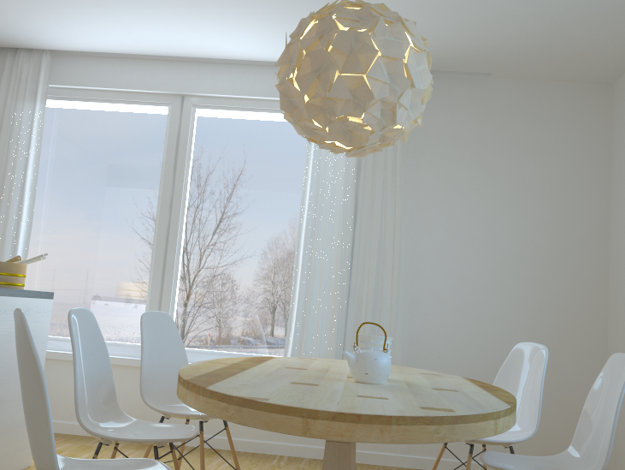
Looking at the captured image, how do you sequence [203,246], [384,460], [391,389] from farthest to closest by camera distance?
[203,246] > [384,460] > [391,389]

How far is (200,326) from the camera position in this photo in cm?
538

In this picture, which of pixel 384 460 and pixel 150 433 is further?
pixel 384 460

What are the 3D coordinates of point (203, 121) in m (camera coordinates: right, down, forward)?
(-0.81, -0.84, 5.54)

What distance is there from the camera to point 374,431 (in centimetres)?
183

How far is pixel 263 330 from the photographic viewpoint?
5.35m

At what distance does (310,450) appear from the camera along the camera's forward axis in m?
5.14

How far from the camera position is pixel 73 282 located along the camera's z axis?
5479 millimetres

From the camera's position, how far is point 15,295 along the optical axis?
3.86 meters

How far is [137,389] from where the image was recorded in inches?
208

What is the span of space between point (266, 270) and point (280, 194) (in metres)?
0.55

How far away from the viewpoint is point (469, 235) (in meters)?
5.22

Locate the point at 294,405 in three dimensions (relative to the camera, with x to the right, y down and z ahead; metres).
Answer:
(-0.04, 0.41, 1.87)

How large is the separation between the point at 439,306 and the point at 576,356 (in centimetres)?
95

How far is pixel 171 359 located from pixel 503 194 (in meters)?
2.66

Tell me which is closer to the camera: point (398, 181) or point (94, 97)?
point (398, 181)

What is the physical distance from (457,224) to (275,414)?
11.7 ft

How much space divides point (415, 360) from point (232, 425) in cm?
131

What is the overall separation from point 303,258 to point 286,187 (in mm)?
573

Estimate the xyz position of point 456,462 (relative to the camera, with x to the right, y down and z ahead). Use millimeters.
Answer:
(943, 1491, 5065)

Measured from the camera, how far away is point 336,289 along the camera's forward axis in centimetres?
513

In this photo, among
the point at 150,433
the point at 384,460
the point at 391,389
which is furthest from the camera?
the point at 384,460
